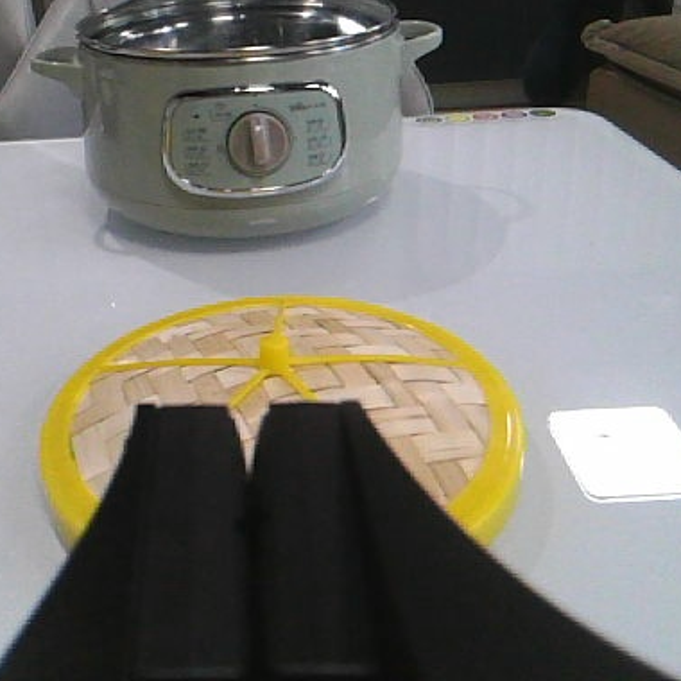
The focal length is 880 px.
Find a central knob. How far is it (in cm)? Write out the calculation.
Position in the image: (258, 135)
Endpoints: (258, 112), (258, 174)
Apparent size = 174 - 112 = 62 px
True size ≈ 4.0 cm
Distance from the camera = focal length * true size / apparent size = 880 * 4.0 / 62 = 56.8 cm
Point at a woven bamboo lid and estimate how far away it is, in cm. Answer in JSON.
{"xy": [443, 407], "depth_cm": 39.7}
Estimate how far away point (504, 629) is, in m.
0.072
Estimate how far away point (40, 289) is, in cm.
58.3
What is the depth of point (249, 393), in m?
0.396
